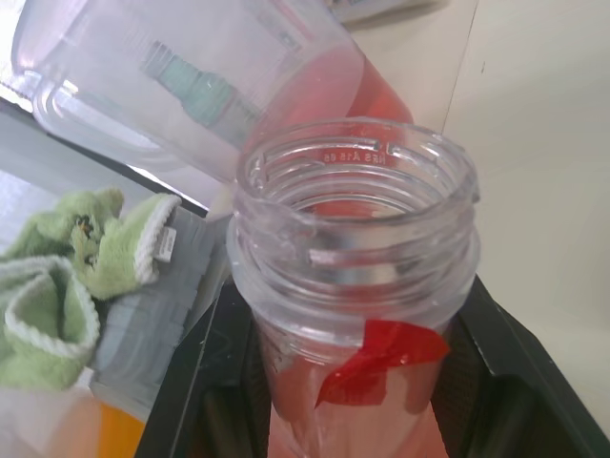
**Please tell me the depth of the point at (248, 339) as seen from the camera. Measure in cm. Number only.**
6.0

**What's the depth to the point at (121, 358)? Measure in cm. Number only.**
22.8

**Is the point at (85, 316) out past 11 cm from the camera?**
Yes.

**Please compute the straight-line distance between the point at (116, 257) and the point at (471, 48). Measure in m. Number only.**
0.327

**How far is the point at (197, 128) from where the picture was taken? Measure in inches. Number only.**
9.9

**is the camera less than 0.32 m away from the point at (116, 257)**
Yes.

